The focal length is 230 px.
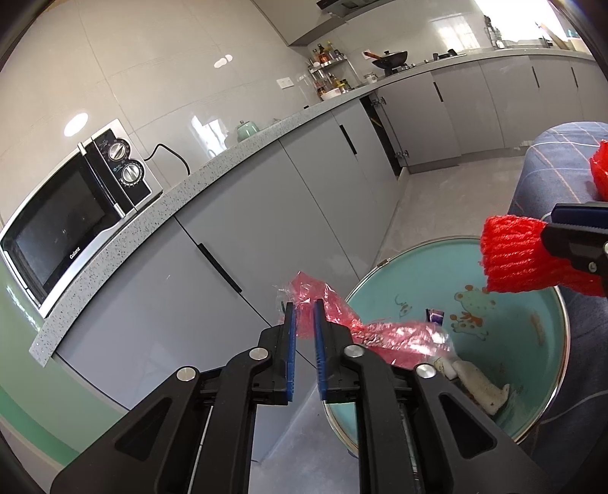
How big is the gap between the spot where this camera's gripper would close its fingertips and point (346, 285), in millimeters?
778

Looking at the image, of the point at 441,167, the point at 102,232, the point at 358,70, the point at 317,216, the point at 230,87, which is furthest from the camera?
the point at 358,70

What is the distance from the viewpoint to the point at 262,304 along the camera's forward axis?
59.0 cm

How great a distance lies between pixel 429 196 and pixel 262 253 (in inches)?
48.93

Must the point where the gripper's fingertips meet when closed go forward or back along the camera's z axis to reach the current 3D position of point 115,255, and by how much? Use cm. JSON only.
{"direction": "forward", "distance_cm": 19.5}

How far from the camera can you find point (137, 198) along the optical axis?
0.47 m

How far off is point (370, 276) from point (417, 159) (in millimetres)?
1735

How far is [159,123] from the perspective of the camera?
2.903ft

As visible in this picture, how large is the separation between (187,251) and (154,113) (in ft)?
3.06

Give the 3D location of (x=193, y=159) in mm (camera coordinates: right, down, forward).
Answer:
(-542, -456, 1038)

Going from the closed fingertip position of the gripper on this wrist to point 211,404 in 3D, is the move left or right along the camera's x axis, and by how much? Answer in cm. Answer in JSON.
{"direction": "left", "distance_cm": 3.0}

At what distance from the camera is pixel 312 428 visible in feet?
2.04

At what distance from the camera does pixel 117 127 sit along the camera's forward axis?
0.41 metres

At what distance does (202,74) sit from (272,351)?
1.55m

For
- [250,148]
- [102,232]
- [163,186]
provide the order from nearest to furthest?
[102,232]
[250,148]
[163,186]

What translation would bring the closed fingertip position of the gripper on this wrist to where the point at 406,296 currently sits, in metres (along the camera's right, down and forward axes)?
(0.129, 0.023, 0.133)

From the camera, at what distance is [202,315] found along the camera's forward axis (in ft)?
1.55

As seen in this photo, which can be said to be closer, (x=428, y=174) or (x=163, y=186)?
(x=163, y=186)

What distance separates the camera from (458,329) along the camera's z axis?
0.27m

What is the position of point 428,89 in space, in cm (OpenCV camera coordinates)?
(87.7, -109.4, 115.8)

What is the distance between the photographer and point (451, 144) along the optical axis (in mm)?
1348

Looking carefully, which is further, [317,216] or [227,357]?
[317,216]

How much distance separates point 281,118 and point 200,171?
125.6 cm

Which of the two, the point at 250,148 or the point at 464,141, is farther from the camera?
the point at 464,141

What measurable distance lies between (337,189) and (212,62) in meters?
1.21

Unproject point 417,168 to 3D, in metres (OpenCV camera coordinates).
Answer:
(0.927, -0.644, 1.624)

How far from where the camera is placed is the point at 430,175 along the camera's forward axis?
1.53m
